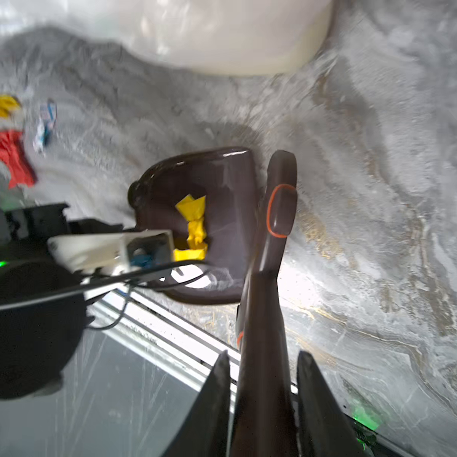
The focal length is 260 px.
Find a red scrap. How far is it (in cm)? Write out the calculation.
Pixel: (7, 146)
Edge pixels: (1, 130), (17, 184)
Span in pixels = √((17 - 1)² + (184 - 130)²) = 56 px
Actual span ≈ 7.8 cm
Depth = focal length × actual span / span in pixels = 260 × 7.8 / 56 = 36.2 cm
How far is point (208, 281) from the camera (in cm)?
30.7
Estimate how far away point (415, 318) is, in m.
0.300
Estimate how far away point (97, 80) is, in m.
0.339
